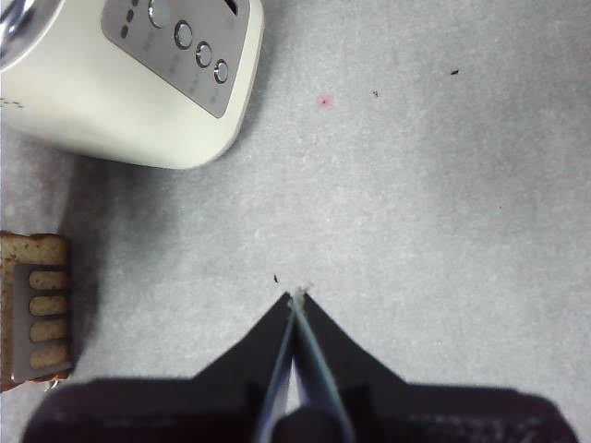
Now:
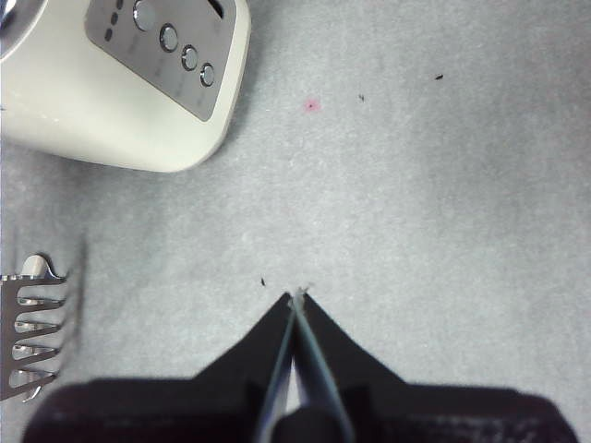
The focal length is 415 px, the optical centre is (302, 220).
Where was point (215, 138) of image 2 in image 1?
[229, 135]
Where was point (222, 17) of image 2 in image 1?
[235, 13]
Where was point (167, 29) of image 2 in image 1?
[182, 25]
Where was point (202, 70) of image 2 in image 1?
[216, 67]
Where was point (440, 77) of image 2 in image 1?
[456, 71]
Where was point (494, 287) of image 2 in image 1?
[510, 285]
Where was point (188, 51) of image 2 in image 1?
[203, 47]
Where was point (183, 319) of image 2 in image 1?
[196, 315]
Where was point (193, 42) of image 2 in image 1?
[207, 39]
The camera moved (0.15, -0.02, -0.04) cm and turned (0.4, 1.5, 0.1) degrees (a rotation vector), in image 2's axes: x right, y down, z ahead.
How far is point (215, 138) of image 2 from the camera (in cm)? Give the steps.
In image 1: (229, 135)
Lens distortion: small
Without the rotation = (229, 135) rotated by (-0.4, -1.5, -0.1) degrees = (218, 138)
Disparity in x = 218 − 215 = 3 px, too small to triangulate
Depth ≈ 28.4 cm
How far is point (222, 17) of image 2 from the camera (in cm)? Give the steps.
In image 1: (235, 13)
Lens distortion: small
Without the rotation = (235, 13) rotated by (-0.4, -1.5, -0.1) degrees = (224, 16)
Disparity in x = 224 − 222 = 2 px, too small to triangulate
Depth ≈ 25.6 cm
